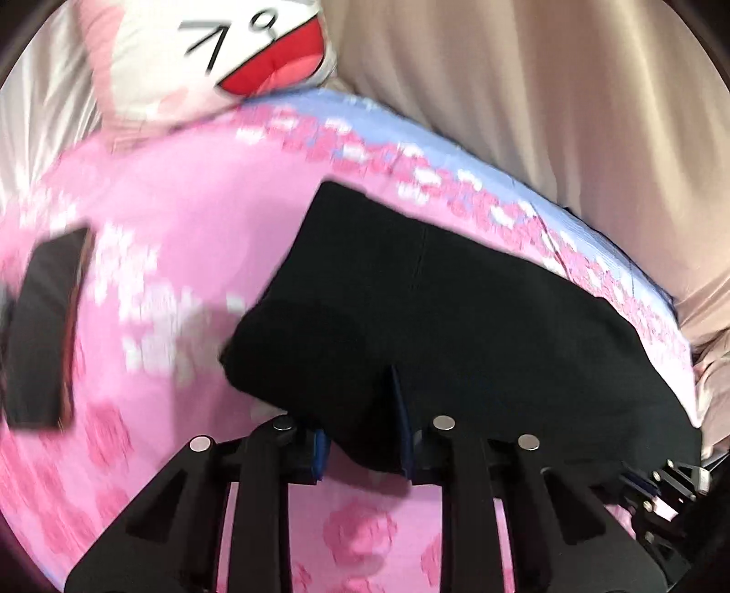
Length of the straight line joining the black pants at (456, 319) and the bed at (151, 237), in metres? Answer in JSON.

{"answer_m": 0.218}

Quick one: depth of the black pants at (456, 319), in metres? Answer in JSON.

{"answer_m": 0.166}

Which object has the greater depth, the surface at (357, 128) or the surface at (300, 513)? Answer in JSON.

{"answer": "surface at (357, 128)"}

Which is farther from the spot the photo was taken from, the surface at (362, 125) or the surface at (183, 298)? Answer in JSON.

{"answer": "surface at (362, 125)"}

